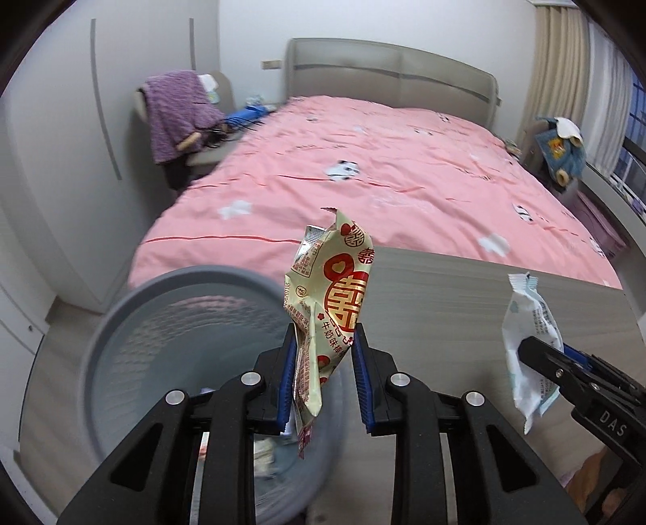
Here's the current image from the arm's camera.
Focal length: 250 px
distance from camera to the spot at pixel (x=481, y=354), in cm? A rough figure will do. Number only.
21
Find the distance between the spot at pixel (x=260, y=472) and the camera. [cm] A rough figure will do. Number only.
28
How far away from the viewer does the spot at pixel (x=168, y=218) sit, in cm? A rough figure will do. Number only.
52
